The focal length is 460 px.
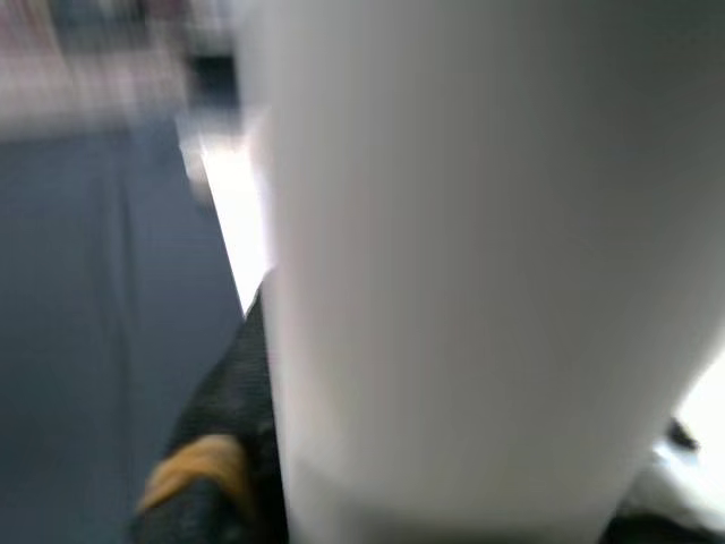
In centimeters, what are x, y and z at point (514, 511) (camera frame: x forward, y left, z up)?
(6.4, -2.1, -3.5)

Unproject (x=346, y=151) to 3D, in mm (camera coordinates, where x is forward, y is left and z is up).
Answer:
(47, 2, 12)

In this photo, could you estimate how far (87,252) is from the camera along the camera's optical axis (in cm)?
46.0

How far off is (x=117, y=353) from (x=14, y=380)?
0.219 feet

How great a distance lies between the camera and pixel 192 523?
6.4cm

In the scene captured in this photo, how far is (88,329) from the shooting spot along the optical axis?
365mm

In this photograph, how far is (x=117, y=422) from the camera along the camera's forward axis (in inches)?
11.45

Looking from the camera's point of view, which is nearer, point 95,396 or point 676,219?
point 676,219

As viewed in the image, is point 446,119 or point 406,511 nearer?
point 446,119

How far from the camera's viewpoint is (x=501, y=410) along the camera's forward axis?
55 millimetres

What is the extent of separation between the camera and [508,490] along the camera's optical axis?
62 mm

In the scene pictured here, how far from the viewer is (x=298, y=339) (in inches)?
2.38

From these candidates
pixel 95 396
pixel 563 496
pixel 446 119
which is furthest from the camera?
pixel 95 396

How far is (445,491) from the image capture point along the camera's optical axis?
2.46 inches

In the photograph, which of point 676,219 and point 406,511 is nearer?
point 676,219

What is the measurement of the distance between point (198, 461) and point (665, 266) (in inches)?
2.65

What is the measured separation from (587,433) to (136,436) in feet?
0.965

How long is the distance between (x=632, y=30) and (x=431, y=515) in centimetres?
6.3

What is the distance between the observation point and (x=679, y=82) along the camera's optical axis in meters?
0.040

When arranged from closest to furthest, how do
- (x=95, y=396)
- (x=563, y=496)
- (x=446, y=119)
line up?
(x=446, y=119), (x=563, y=496), (x=95, y=396)

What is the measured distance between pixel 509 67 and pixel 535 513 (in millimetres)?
59

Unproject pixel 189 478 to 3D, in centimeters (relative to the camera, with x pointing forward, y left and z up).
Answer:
(6.7, 2.6, -3.1)
